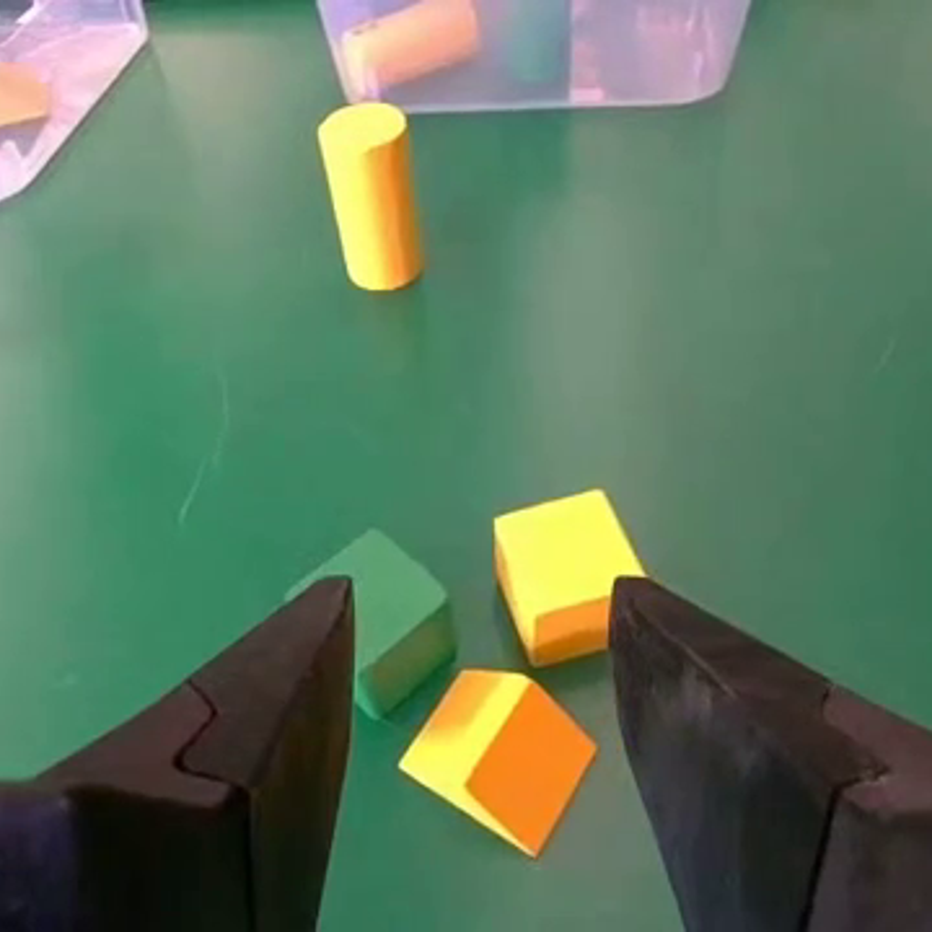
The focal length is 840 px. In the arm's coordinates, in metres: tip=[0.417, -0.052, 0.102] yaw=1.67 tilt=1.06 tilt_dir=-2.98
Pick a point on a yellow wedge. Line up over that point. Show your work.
Yellow wedge: at (500, 754)
Spot straight below the gripper: (517, 865)
Error right in the picture ≈ -0.002 m
Error up in the picture ≈ 0.019 m
Picture right, in the arm's axes = (cos(yaw), sin(yaw)) = (cos(1.67), sin(1.67)) = (-0.099, 0.995)
Picture up, in the arm's axes = (-sin(yaw), cos(yaw)) = (-0.995, -0.099)
Move = error right · picture right + error up · picture up = -0.002 · (-0.099, 0.995) + 0.019 · (-0.995, -0.099) = (-0.019, -0.004) m
Target = tip + move = (0.417, -0.052) + (-0.019, -0.004) = (0.398, -0.056) m
Distance to move = √((-0.019)² + (-0.004)²) = 0.019 m
Already lined up (within 0.02 m)? 0.019 < 0.02, so yes
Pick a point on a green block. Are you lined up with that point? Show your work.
Green block: at (389, 617)
Spot straight below the gripper: (517, 865)
Error right in the picture ≈ -0.026 m
Error up in the picture ≈ 0.048 m
Picture right, in the arm's axes = (cos(yaw), sin(yaw)) = (cos(1.67), sin(1.67)) = (-0.099, 0.995)
Picture up, in the arm's axes = (-sin(yaw), cos(yaw)) = (-0.995, -0.099)
Move = error right · picture right + error up · picture up = -0.026 · (-0.099, 0.995) + 0.048 · (-0.995, -0.099) = (-0.045, -0.031) m
Target = tip + move = (0.417, -0.052) + (-0.045, -0.031) = (0.372, -0.083) m
Distance to move = √((-0.045)² + (-0.031)²) = 0.055 m
Lined up (within 0.02 m)? 0.055 ≥ 0.02, so no
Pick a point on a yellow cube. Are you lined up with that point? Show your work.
Yellow cube: at (565, 570)
Spot straight below the gripper: (517, 865)
Error right in the picture ≈ 0.017 m
Error up in the picture ≈ 0.058 m
Picture right, in the arm's axes = (cos(yaw), sin(yaw)) = (cos(1.67), sin(1.67)) = (-0.099, 0.995)
Picture up, in the arm's axes = (-sin(yaw), cos(yaw)) = (-0.995, -0.099)
Move = error right · picture right + error up · picture up = 0.017 · (-0.099, 0.995) + 0.058 · (-0.995, -0.099) = (-0.059, 0.011) m
Target = tip + move = (0.417, -0.052) + (-0.059, 0.011) = (0.358, -0.041) m
Distance to move = √((-0.059)² + 0.011²) = 0.060 m
Lined up (within 0.02 m)? 0.060 ≥ 0.02, so no
